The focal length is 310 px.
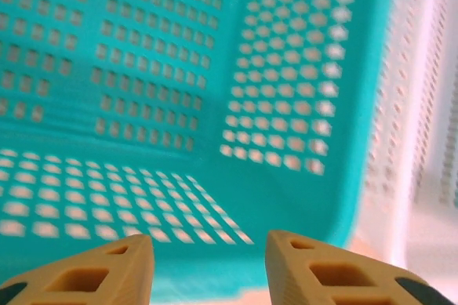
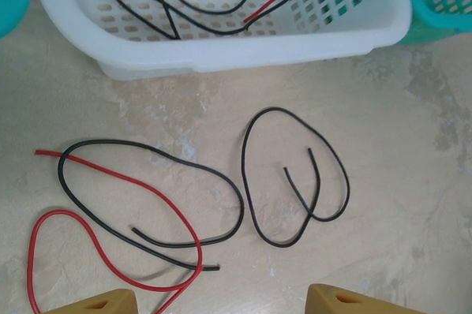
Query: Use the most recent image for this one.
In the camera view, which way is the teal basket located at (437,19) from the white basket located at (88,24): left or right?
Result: right
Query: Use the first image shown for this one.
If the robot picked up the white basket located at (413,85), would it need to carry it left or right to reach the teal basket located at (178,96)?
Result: left
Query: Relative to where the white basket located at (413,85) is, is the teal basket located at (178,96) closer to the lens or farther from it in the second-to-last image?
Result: closer
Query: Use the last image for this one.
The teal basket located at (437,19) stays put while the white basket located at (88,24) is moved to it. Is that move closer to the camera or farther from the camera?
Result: farther
